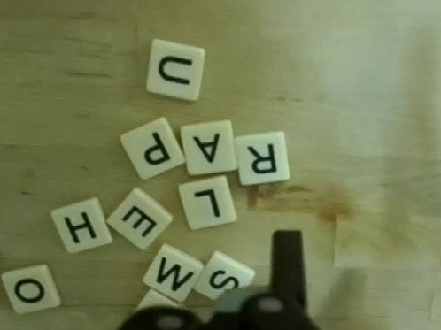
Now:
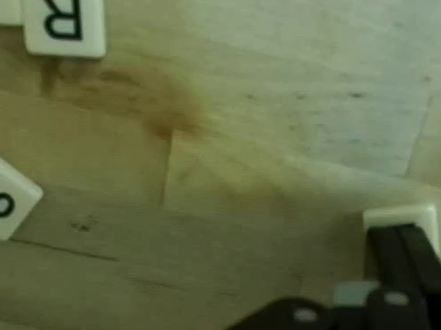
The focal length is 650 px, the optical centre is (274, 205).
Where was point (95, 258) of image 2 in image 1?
hidden
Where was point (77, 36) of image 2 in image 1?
[273, 169]
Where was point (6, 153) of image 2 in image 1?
[229, 250]
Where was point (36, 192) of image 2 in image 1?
[251, 271]
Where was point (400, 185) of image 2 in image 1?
out of view
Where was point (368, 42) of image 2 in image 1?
out of view
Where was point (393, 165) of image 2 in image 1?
out of view
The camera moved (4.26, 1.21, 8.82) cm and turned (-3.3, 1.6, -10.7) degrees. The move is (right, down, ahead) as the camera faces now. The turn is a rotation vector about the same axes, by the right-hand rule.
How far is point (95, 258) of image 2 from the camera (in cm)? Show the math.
Same point in image 1: hidden, so can't triangulate
Depth ≈ 18.2 cm
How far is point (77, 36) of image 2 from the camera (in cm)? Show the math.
Same point in image 1: (273, 169)
Lens distortion: small
Without the rotation = (273, 169) rotated by (3.3, -1.6, 10.7) degrees = (265, 130)
Parallax in x = 265 − 77 = 188 px
Pixels from centre = 265 − 274 = -9 px
Depth = (focal length × move right − pixels from centre × move ahead) / parallax = (650 × 4.26 − (-9) × 8.82) / 188 = (2769 − (-79.38)) / 188 = 2848.38 / 188 = 15.2 cm
